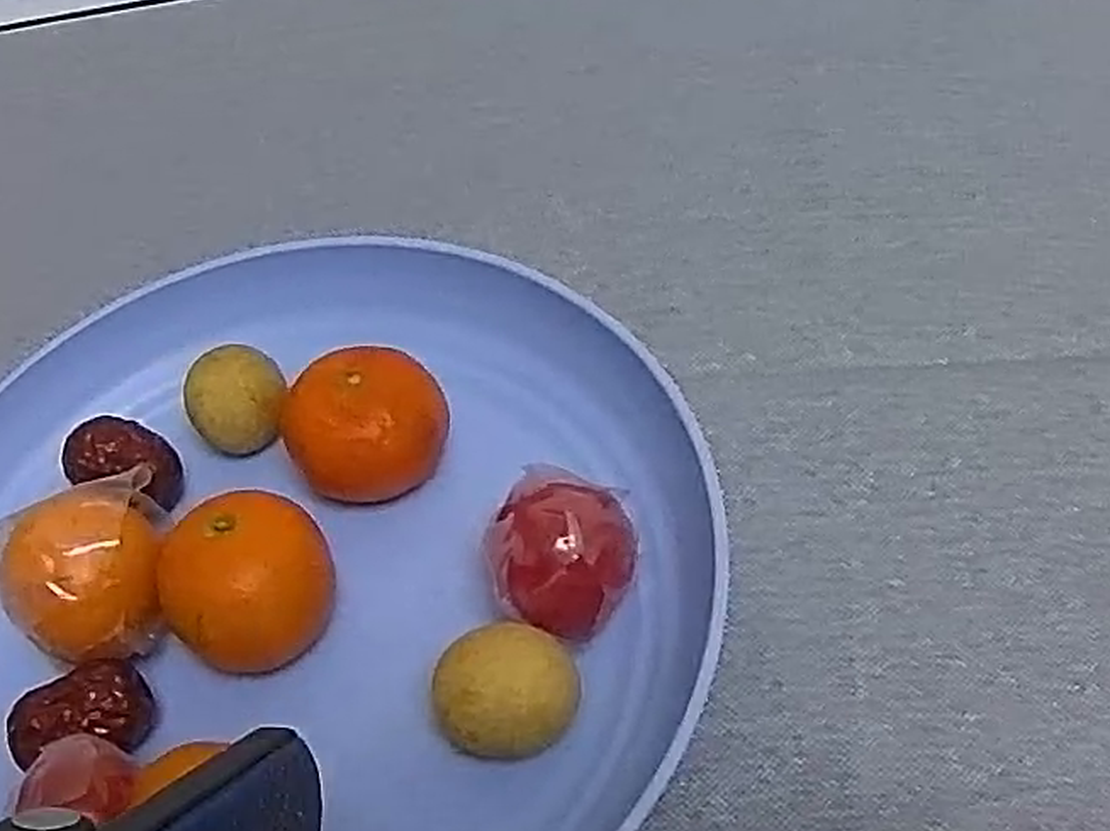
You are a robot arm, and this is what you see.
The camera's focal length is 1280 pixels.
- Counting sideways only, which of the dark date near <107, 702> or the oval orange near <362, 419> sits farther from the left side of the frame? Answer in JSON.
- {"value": "the oval orange"}
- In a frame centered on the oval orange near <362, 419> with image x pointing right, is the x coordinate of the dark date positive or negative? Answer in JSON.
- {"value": "negative"}
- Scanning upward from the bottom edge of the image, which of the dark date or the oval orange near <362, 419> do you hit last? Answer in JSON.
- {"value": "the oval orange"}
